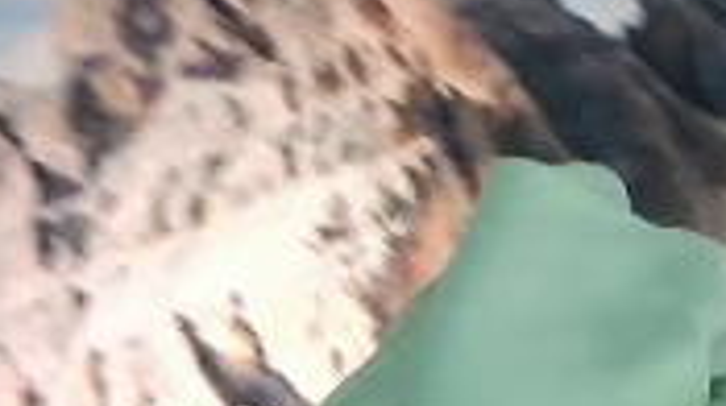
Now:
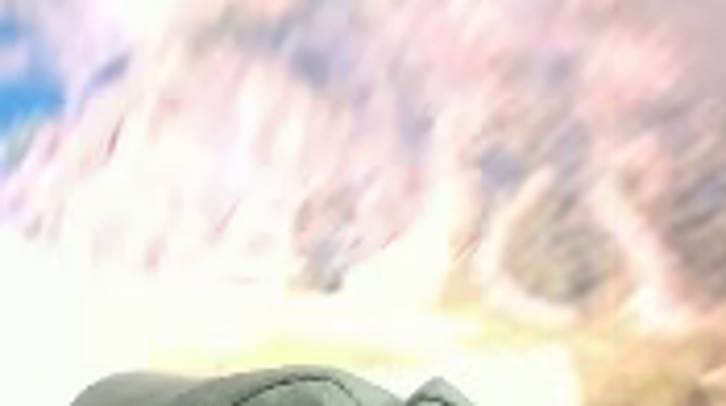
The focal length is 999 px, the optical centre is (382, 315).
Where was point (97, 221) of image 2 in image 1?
[236, 268]
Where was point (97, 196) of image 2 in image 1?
[232, 244]
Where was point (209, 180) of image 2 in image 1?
[339, 199]
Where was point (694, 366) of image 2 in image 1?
out of view
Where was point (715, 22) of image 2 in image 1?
out of view
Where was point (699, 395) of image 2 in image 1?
out of view
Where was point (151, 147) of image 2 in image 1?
[275, 180]
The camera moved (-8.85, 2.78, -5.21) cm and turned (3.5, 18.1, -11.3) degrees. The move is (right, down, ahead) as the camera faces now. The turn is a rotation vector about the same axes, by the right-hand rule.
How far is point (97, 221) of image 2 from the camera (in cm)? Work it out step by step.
Match in image 1: (236, 268)
Lens distortion: small
Corrected for the turn = (236, 268) rotated by (-3.5, -18.1, 11.3) degrees = (-104, 264)
Parallax in x = -104 − 97 = -201 px
Pixels from centre = -104 − 382 = -486 px
Depth = (focal length × move right − pixels from centre × move ahead) / parallax = (999 × (-8.85) − (-486) × (-5.21)) / (-201) = (-8841.15 − 2532.06) / (-201) = -11373.21 / (-201) = 56.6 cm
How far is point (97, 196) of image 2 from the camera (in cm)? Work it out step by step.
Match in image 1: (232, 244)
Lens distortion: small
Corrected for the turn = (232, 244) rotated by (-3.5, -18.1, 11.3) degrees = (-102, 237)
Parallax in x = -102 − 97 = -199 px
Pixels from centre = -102 − 382 = -484 px
Depth = (focal length × move right − pixels from centre × move ahead) / parallax = (999 × (-8.85) − (-484) × (-5.21)) / (-199) = (-8841.15 − 2521.64) / (-199) = -11362.79 / (-199) = 57.1 cm
